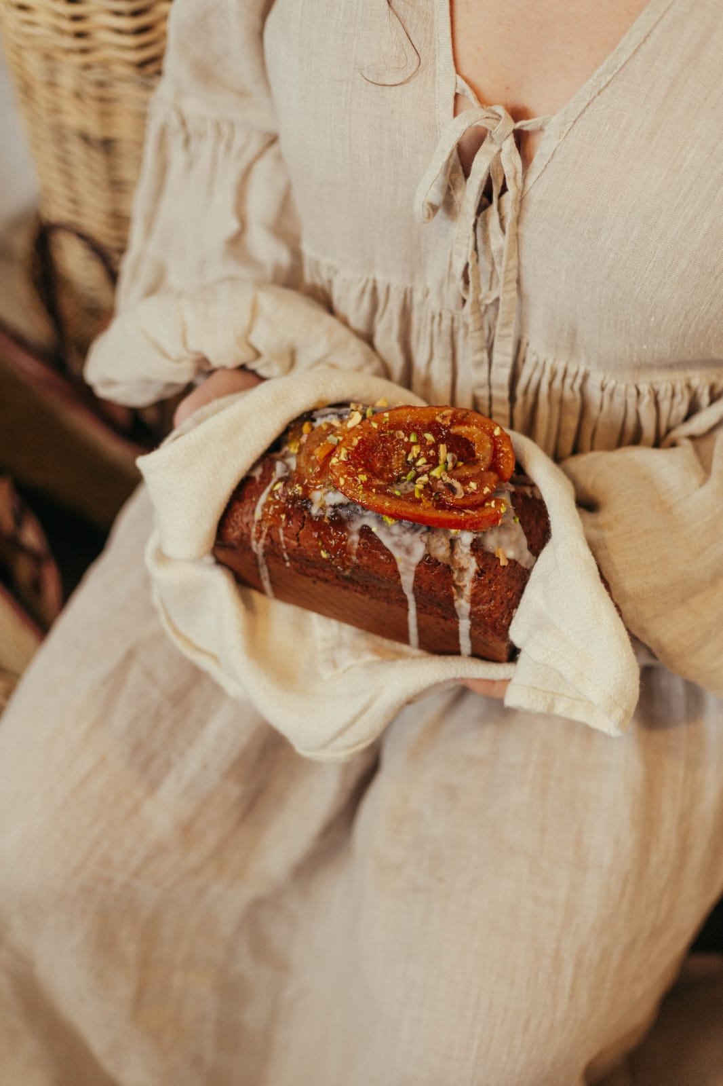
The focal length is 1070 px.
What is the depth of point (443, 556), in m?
0.64
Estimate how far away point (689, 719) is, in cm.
78.9
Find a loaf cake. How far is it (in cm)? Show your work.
Pixel: (392, 525)
Edge pixels: (232, 495), (538, 551)
Span in the image = sqrt((538 - 232)**2 + (551 - 495)**2) = 311 px
True span ~ 19.0 cm
Distance from the camera = focal length * true span / span in the image = 1070 * 19.0 / 311 = 65.4 cm
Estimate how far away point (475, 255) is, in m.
0.69
